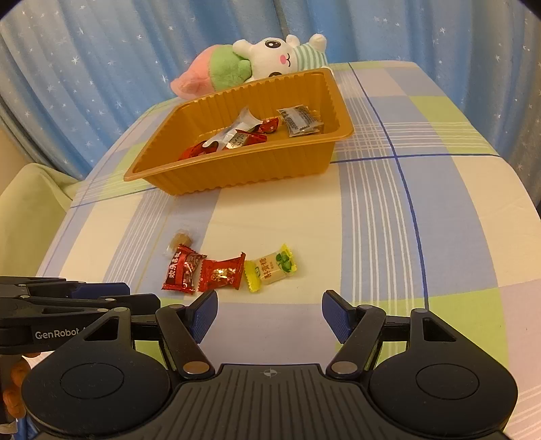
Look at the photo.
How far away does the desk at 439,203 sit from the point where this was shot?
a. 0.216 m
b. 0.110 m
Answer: a. 0.216 m
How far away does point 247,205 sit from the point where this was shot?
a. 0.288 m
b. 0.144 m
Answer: a. 0.288 m
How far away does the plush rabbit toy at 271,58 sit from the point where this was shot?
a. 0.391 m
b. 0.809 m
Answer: a. 0.391 m
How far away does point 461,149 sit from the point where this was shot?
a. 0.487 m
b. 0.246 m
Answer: b. 0.246 m
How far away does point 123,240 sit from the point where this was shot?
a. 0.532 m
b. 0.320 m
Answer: b. 0.320 m
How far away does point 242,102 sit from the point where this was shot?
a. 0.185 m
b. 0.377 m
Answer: b. 0.377 m
